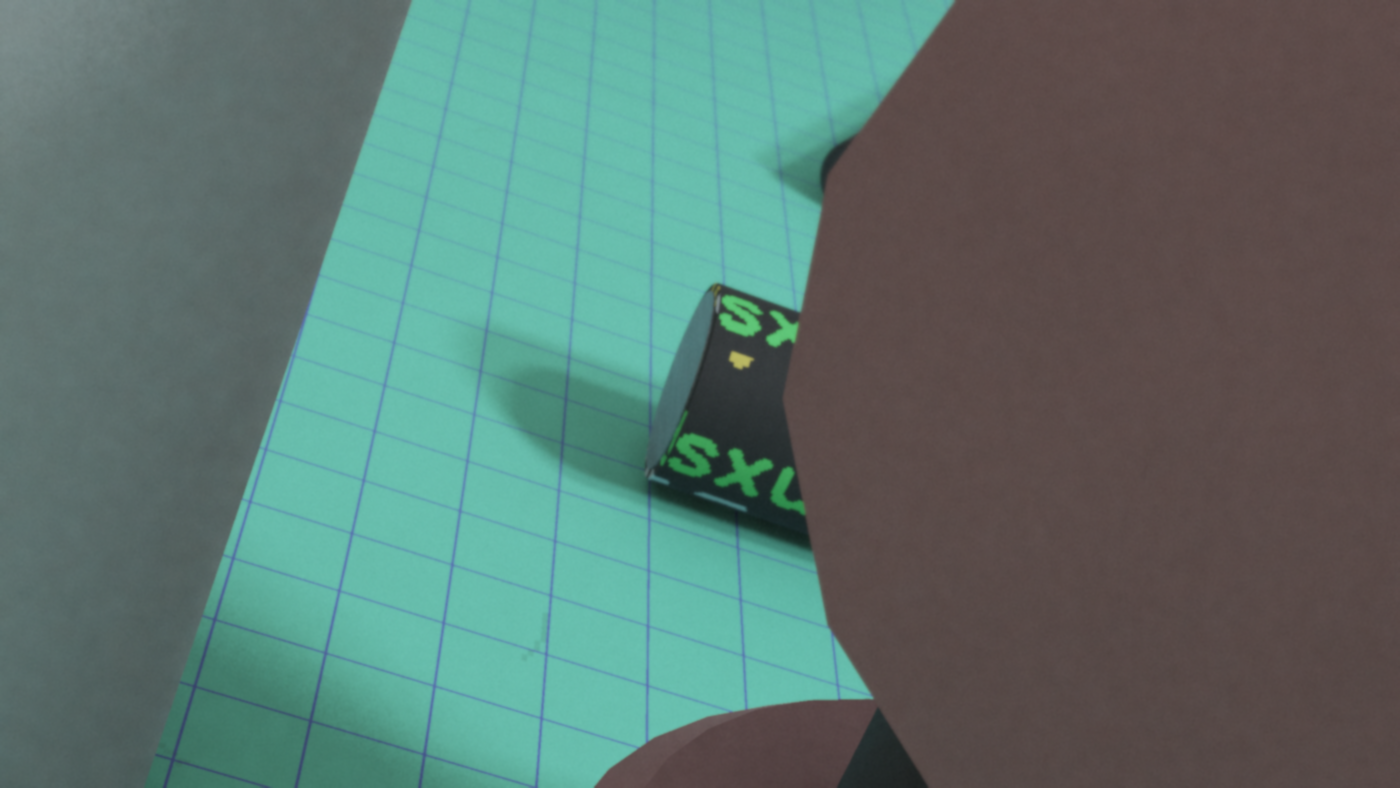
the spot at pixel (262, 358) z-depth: 18.2 cm
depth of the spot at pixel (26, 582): 17.3 cm
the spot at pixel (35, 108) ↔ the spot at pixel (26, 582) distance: 4.0 cm
